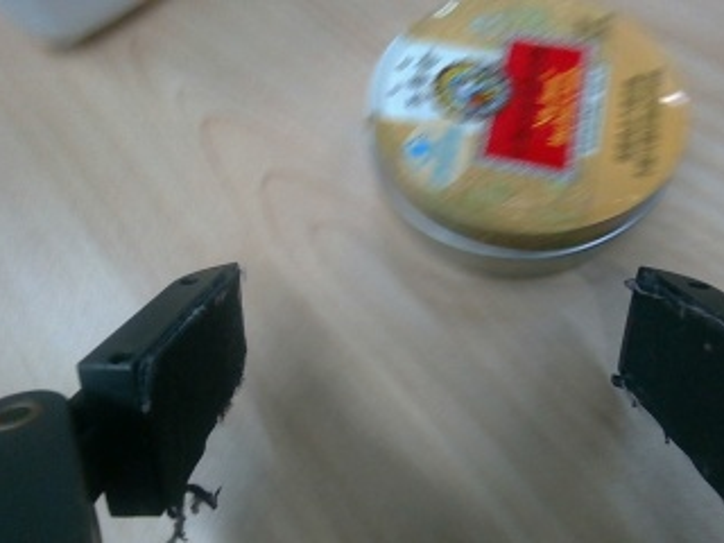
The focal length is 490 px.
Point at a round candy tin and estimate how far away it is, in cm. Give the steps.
Location: (530, 98)
Endpoints: (374, 130), (686, 130)
Apparent size = 686 - 374 = 312 px
Physical size ≈ 6.7 cm
Depth = focal length * physical size / apparent size = 490 * 6.7 / 312 = 10.5 cm
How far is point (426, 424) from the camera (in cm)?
10.7
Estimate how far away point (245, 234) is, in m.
0.128
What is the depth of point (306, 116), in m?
0.142
